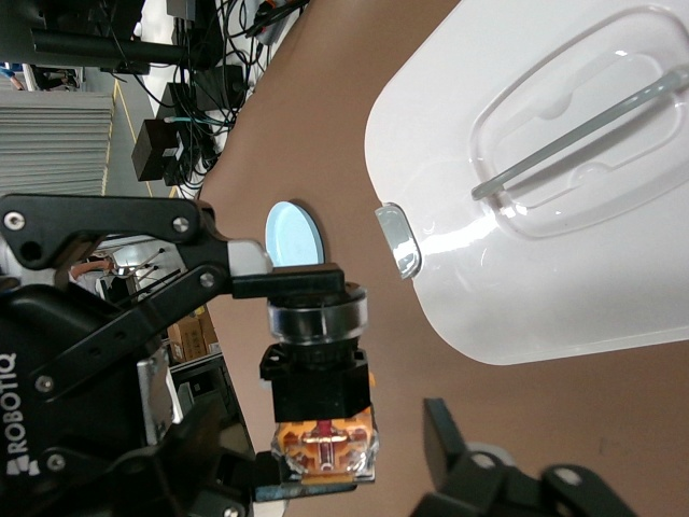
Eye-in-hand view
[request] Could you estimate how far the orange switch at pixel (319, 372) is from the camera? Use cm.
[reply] approximately 15.7 cm
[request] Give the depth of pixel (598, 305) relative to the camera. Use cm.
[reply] approximately 24.6 cm
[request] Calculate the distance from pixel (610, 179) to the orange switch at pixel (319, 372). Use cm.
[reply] approximately 19.2 cm
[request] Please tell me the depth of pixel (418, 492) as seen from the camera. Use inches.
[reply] approximately 25.8 in
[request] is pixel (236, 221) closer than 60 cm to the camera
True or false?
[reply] false
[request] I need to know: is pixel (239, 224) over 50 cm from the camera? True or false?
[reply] true
